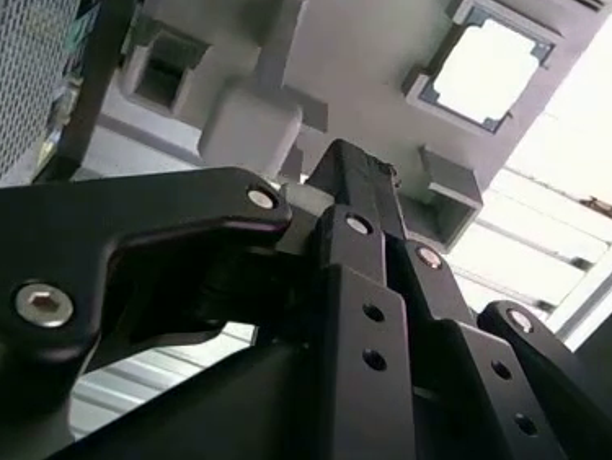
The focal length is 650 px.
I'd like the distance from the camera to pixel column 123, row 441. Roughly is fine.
around 7 centimeters
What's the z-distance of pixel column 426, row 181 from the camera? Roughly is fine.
around 38 centimeters
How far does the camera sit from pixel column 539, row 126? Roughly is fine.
around 36 centimeters
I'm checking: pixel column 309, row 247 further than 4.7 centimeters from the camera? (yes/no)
yes
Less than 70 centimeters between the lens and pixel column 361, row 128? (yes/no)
yes
